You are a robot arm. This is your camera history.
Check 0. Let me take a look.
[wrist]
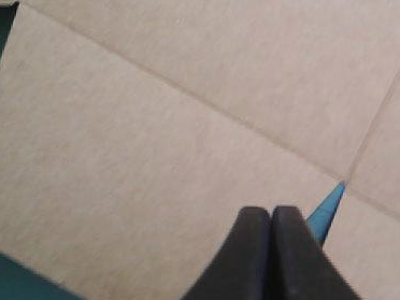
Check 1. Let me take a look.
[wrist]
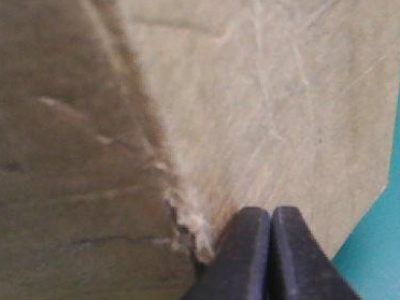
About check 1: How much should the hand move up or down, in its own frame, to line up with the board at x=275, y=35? Up by 1.8 inches.
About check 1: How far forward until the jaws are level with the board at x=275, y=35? 0.5 inches.
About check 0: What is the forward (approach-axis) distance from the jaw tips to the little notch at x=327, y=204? 4.6 inches.
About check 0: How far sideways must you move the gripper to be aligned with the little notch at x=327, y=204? Right by 1.1 inches.
